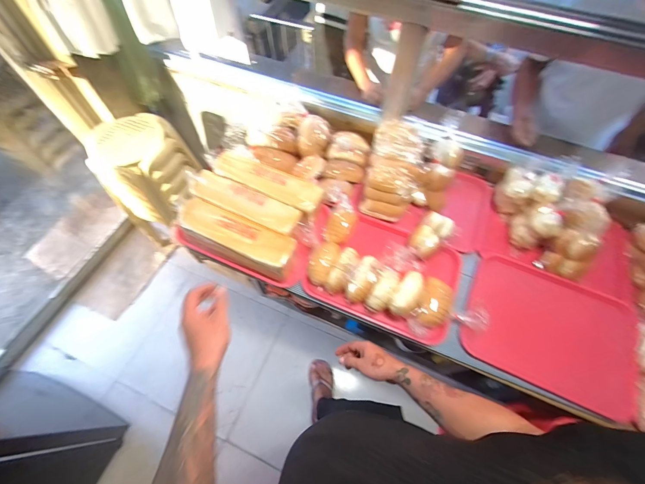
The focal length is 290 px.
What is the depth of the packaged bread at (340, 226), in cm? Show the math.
Opposite edges: (324, 227), (354, 227)
True span ≈ 8.9 cm
Span in the image = 354 − 324 = 30 px
Depth = focal length × true span ÷ span in the image = 290 × 8.9 ÷ 30 = 86.0 cm
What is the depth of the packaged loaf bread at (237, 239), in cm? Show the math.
Opposite edges: (179, 214), (292, 261)
True span ≈ 34.3 cm
Span in the image = √((292 − 179)² + (261 − 214)²) = 122 px
Depth = focal length × true span ÷ span in the image = 290 × 34.3 ÷ 122 = 81.5 cm
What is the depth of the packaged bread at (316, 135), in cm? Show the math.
Opposite edges: (314, 114), (314, 155)
True span ≈ 14.1 cm
Span in the image = 155 − 114 = 41 px
Depth = focal length × true span ÷ span in the image = 290 × 14.1 ÷ 41 = 99.7 cm
